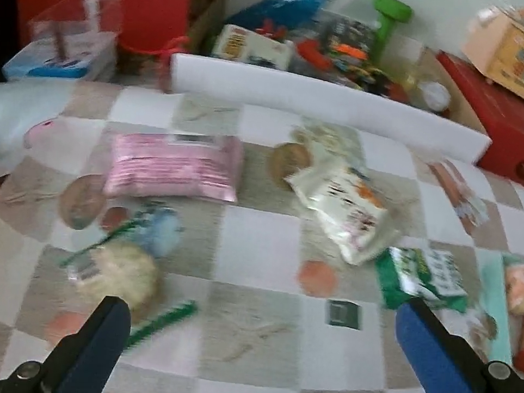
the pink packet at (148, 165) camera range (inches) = 8.9
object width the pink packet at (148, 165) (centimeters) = 4.6
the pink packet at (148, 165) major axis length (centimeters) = 9.7
